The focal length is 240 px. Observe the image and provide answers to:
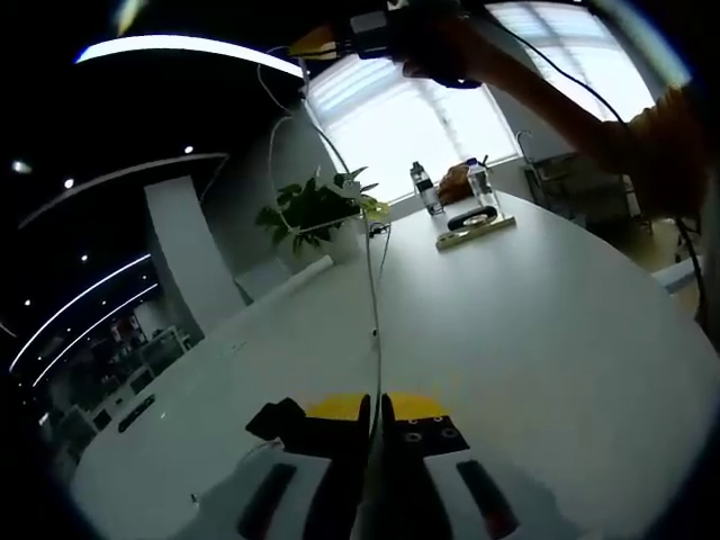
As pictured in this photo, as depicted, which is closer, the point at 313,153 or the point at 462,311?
the point at 462,311

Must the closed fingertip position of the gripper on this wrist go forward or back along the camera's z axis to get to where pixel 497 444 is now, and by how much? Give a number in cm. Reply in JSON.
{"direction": "back", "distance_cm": 4.8}

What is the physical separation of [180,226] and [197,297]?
2.925 ft

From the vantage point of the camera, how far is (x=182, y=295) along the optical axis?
6.733 feet

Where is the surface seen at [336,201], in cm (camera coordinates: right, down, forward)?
(-11.8, -28.7, 78.9)

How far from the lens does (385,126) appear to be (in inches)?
76.40

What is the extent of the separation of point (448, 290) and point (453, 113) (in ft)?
7.328

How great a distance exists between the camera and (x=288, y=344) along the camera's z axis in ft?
0.955

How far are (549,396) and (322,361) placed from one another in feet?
0.624

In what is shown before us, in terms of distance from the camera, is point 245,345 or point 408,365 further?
point 245,345

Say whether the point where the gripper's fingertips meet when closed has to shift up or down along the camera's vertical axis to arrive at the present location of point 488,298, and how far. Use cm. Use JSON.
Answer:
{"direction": "up", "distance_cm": 3.8}

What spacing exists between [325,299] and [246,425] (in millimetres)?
290

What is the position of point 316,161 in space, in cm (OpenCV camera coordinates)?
(-58.9, -133.7, 229.7)

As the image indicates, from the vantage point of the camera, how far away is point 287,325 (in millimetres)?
378

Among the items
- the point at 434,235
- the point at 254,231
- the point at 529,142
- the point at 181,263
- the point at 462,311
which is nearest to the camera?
the point at 462,311

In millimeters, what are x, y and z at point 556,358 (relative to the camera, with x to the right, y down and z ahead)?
(103, 41, 98)

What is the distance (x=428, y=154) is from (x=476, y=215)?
1900mm

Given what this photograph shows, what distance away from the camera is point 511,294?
0.177 metres

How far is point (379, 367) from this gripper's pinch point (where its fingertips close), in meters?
0.052

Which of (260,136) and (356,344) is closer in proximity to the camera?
(356,344)

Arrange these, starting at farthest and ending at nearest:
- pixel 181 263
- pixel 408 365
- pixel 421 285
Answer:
1. pixel 181 263
2. pixel 421 285
3. pixel 408 365

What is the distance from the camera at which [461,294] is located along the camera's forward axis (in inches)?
8.67

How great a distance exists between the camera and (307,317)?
0.372m

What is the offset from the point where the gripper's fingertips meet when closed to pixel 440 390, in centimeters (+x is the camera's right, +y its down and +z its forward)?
(4.4, 1.2, 0.2)

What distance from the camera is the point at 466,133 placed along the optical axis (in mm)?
1727

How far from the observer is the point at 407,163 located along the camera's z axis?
2.041m

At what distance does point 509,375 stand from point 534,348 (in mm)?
25
